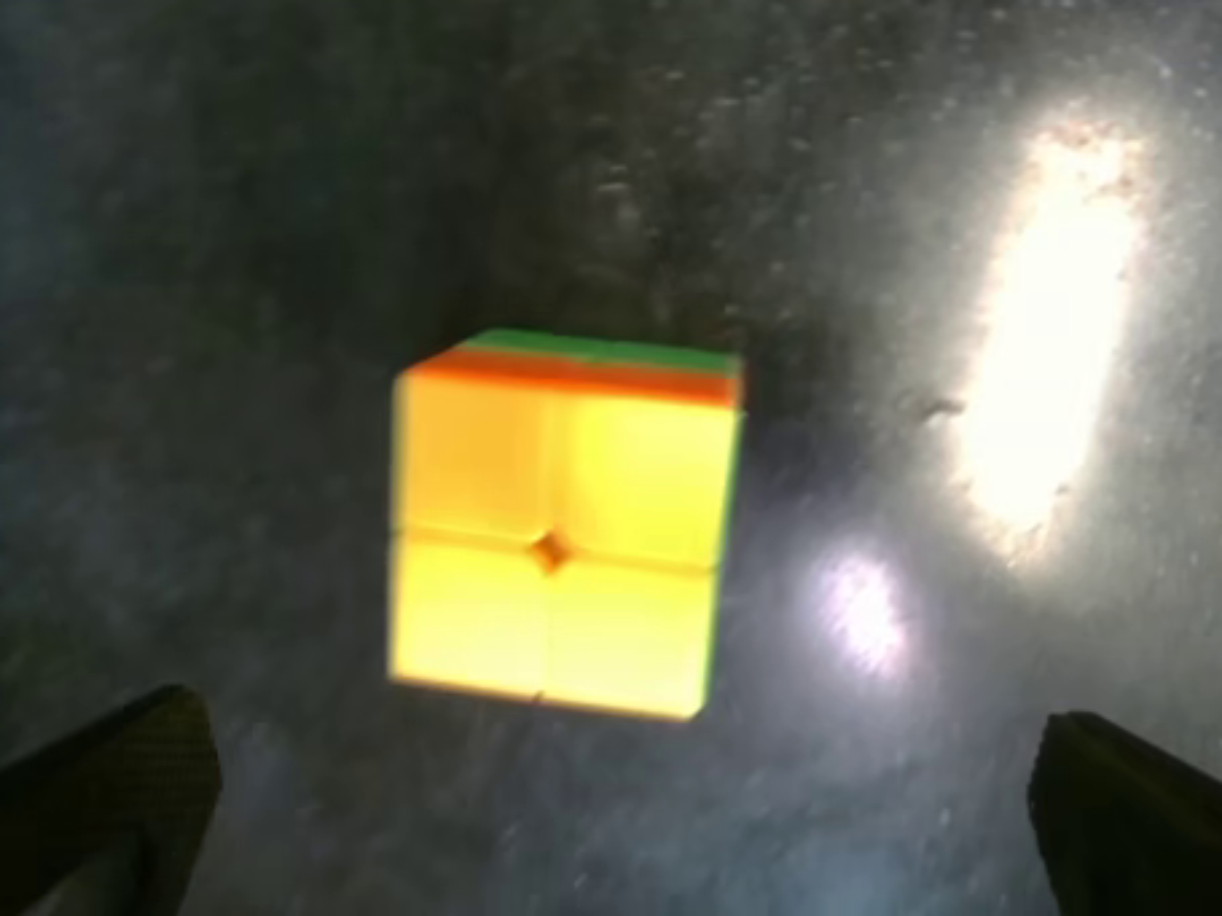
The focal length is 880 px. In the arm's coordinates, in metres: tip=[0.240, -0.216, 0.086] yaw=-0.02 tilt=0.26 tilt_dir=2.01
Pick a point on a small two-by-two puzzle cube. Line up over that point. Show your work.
Small two-by-two puzzle cube: at (562, 525)
Spot straight below the gripper: (669, 573)
Gap right in the image ≈ -0.017 m
Gap up in the image ≈ 0.007 m
Image right, in the arm's axes = (cos(yaw), sin(yaw)) = (cos(-0.02), sin(-0.02)) = (1.000, -0.020)
Image up, in the arm's axes = (-sin(yaw), cos(yaw)) = (0.020, 1.000)
Move = gap right · image right + gap up · image up = -0.017 · (1.000, -0.020) + 0.007 · (0.020, 1.000) = (-0.017, 0.007) m
New position = tip + move = (0.240, -0.216) + (-0.017, 0.007) = (0.223, -0.209) m
Length of the move = √((-0.017)² + 0.007²) = 0.018 m
Lined up already (within 0.02 m)? 0.018 < 0.02, so yes
